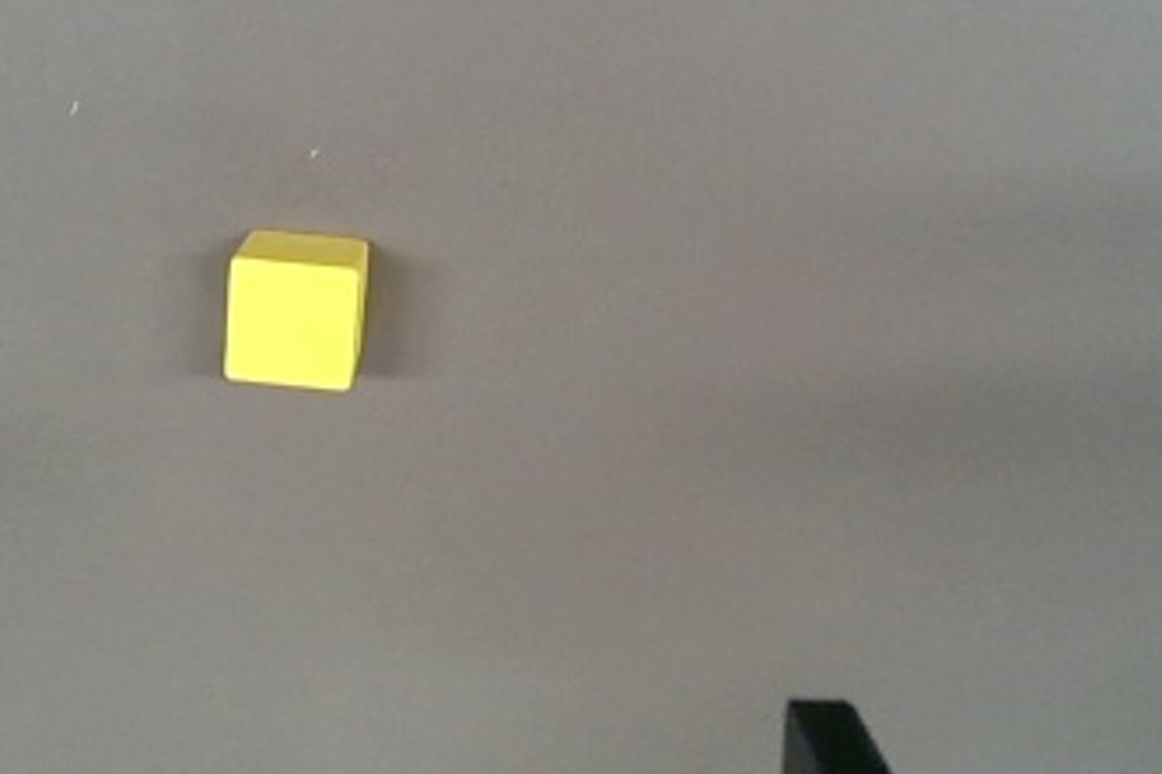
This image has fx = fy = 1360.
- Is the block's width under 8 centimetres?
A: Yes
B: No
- A
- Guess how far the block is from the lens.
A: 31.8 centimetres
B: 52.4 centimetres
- B
